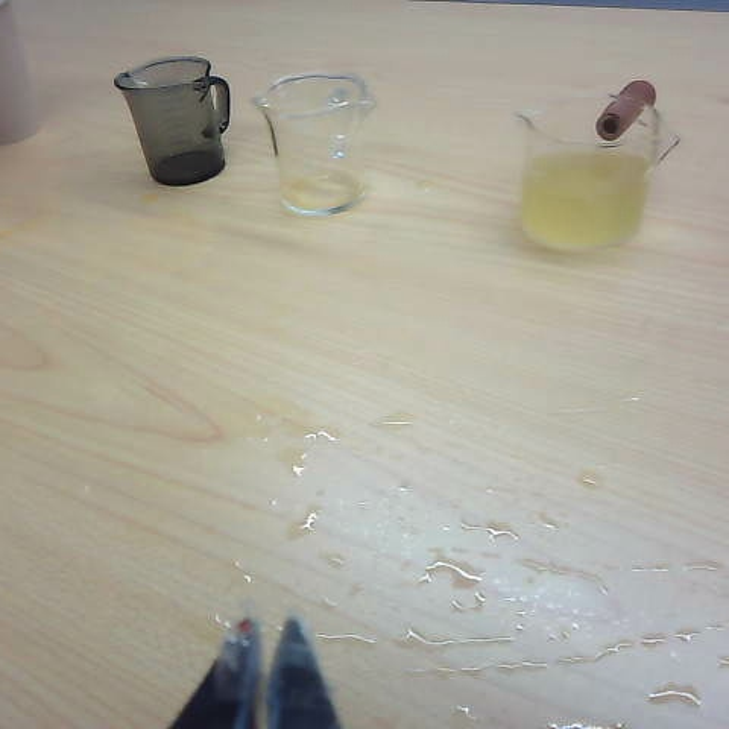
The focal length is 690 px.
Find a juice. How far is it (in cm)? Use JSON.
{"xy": [582, 204], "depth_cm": 33.1}
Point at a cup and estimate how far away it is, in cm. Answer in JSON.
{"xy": [173, 97], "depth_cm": 40.8}
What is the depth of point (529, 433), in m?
0.256
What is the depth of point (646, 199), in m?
0.375
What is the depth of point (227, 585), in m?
0.221
